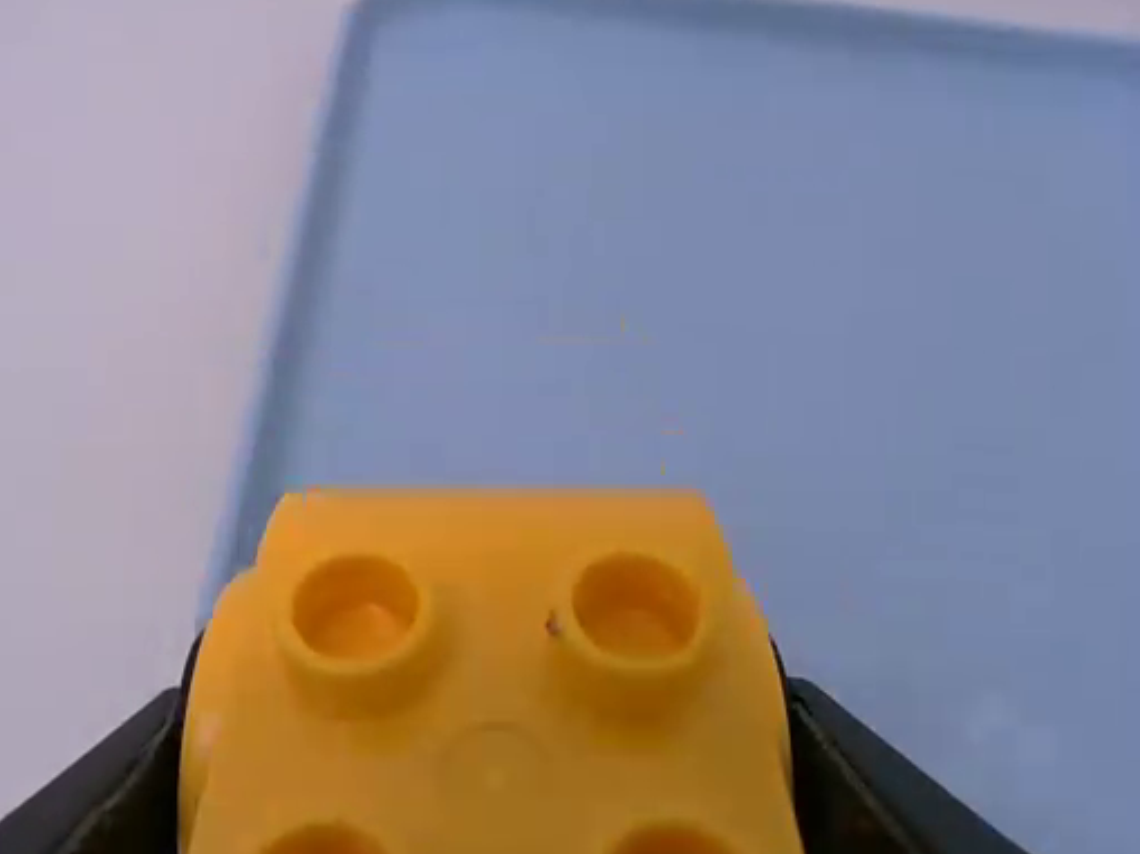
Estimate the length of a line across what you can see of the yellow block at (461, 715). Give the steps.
True span ≈ 5.3 cm
Opposite edges: (187, 715), (785, 715)
Span in pixels = 785 − 187 = 598 px
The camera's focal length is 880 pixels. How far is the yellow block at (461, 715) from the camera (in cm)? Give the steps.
Depth = focal length × true span / span in pixels = 880 × 5.3 / 598 = 7.8 cm
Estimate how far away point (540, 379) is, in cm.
18.9
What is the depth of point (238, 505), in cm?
16.9
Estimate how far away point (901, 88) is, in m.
0.252
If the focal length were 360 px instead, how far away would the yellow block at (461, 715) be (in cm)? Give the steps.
Depth = focal length × true span / span in pixels = 360 × 5.3 / 598 = 3.2 cm
